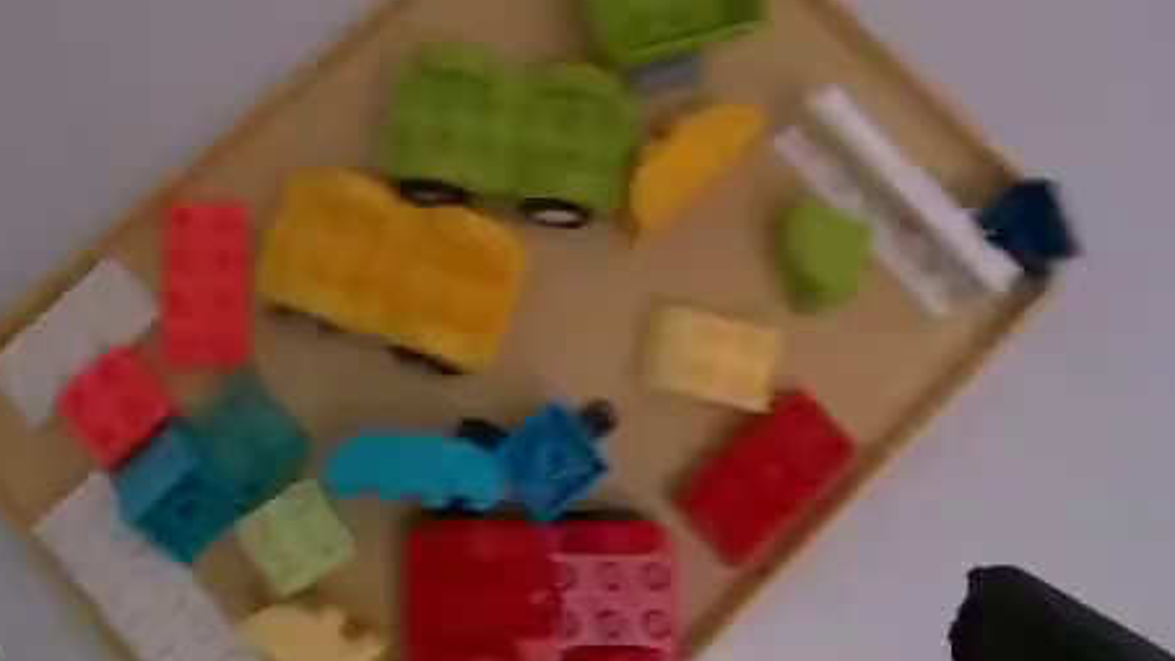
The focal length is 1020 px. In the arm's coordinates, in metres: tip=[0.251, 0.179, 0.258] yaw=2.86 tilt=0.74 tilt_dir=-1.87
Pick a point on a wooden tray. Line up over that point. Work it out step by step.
Wooden tray: pixel (40, 498)
Spot straight below the gripper: (462, 573)
Error right in the image ≈ -0.158 m
Error up in the image ≈ 0.027 m
Image right, in the arm's axes = (cos(yaw), sin(yaw)) = (cos(2.86), sin(2.86)) = (-0.961, 0.278)
Image up, in the arm's axes = (-sin(yaw), cos(yaw)) = (-0.278, -0.961)
Move = error right * image right + error up * image up = -0.158 * (-0.961, 0.278) + 0.027 * (-0.278, -0.961) = (0.144, -0.070) m
New position = tip + move = (0.251, 0.179) + (0.144, -0.070) = (0.395, 0.109) m
Length of the move = sqrt(0.144^2 + (-0.070)^2) = 0.160 m
Already lined up (within 0.02 m)? 0.160 >= 0.02, so no
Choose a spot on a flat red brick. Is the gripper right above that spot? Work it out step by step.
Flat red brick: pixel (204, 284)
Spot straight below the gripper: (462, 573)
Error right in the image ≈ -0.099 m
Error up in the image ≈ 0.107 m
Image right, in the arm's axes = (cos(yaw), sin(yaw)) = (cos(2.86), sin(2.86)) = (-0.961, 0.278)
Image up, in the arm's axes = (-sin(yaw), cos(yaw)) = (-0.278, -0.961)
Move = error right * image right + error up * image up = -0.099 * (-0.961, 0.278) + 0.107 * (-0.278, -0.961) = (0.065, -0.130) m
New position = tip + move = (0.251, 0.179) + (0.065, -0.130) = (0.316, 0.049) m
Length of the move = sqrt(0.065^2 + (-0.130)^2) = 0.145 m
Lined up (within 0.02 m)? 0.145 >= 0.02, so no
